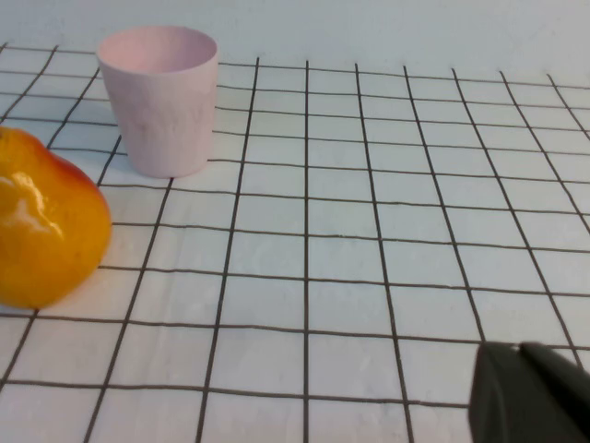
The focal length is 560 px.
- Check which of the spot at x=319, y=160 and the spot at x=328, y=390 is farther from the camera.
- the spot at x=319, y=160
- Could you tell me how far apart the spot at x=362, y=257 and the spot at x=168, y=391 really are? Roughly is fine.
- around 14 cm
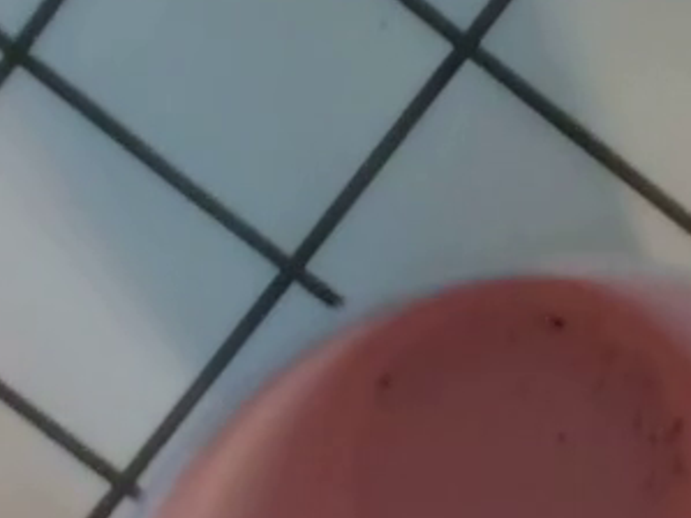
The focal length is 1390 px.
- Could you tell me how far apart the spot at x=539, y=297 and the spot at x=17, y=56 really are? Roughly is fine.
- around 10 cm
